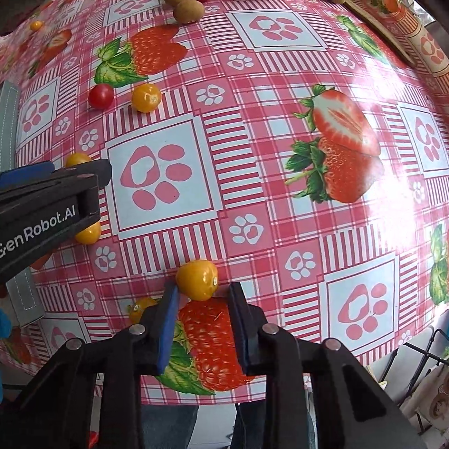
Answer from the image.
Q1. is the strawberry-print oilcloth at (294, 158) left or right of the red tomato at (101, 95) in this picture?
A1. Right.

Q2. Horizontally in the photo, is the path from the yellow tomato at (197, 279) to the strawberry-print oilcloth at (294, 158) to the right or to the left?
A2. Right.

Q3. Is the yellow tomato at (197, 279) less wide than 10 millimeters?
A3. No.

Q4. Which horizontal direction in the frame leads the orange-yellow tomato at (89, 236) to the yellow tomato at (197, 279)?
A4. Right.

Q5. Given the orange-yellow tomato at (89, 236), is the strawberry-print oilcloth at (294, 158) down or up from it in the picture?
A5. Up.

